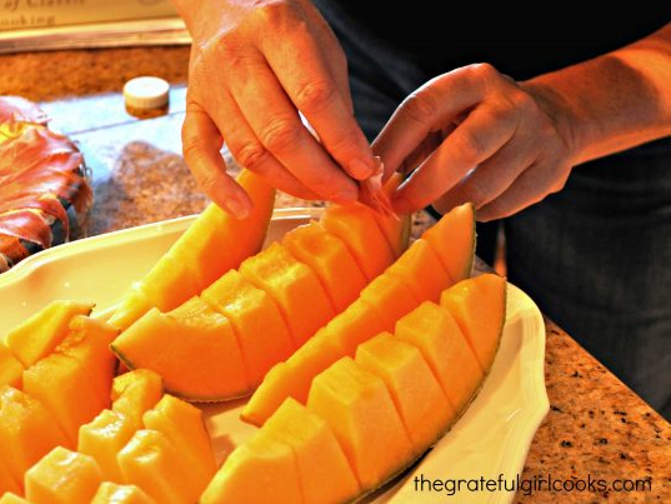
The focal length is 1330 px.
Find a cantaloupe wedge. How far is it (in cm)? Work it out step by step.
Location: (201, 254)
Edges: (115, 325), (274, 191)
Span in the image = sqrt((274 - 115)^2 + (325 - 191)^2) = 208 px
True span ≈ 10.5 cm
Distance from the camera = focal length * true span / span in the image = 1330 * 10.5 / 208 = 67.1 cm
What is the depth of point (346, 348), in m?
0.63
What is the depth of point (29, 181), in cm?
74.4
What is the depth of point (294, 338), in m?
0.65
